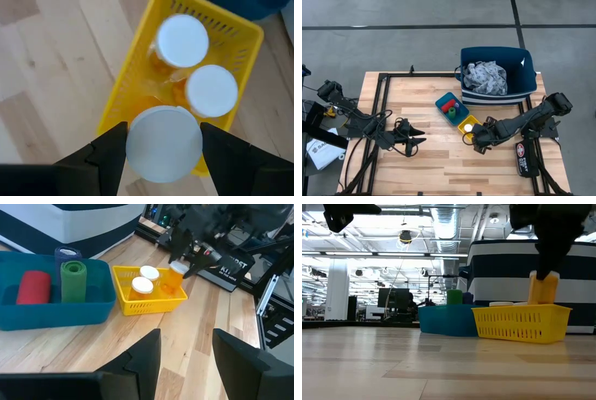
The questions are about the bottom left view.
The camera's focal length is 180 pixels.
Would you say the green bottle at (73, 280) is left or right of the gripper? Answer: left
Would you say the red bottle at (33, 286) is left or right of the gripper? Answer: left
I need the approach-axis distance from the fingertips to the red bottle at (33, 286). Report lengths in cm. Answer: 19.5cm
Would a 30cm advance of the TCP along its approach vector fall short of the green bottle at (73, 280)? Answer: no
